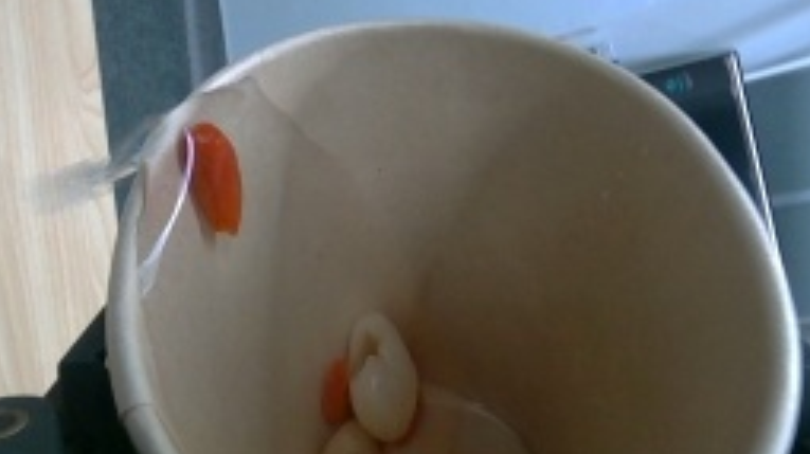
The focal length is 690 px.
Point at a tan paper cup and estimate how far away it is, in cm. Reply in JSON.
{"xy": [452, 322], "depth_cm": 14.4}
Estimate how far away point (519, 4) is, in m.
1.428
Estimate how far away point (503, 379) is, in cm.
14.1
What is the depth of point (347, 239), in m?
0.125
